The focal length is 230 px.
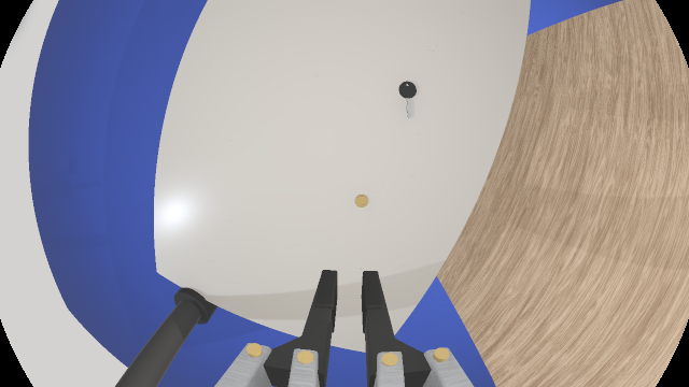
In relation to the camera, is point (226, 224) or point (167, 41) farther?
point (167, 41)

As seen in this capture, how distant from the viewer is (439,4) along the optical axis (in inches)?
9.11

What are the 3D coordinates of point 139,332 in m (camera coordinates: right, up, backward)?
(-2.135, -1.451, -1.358)

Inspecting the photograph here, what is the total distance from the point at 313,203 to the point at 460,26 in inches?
13.42

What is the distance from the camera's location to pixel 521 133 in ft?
2.004

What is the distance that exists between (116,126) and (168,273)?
1.277 metres

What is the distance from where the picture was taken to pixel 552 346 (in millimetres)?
264

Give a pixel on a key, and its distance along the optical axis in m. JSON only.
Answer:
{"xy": [408, 95], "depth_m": 0.268}

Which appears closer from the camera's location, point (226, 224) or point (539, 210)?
point (226, 224)

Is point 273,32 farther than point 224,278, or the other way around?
point 224,278

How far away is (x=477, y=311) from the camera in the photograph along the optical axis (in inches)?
22.13

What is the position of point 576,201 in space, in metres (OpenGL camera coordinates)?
(0.561, -0.020, -0.347)

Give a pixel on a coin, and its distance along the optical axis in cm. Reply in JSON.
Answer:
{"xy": [361, 201], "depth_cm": 30.7}

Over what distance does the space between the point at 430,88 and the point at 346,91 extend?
11.3cm

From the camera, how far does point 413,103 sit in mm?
274

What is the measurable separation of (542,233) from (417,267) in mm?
417

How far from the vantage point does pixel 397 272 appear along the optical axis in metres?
0.340

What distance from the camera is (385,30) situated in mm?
247

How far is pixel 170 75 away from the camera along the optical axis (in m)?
0.799
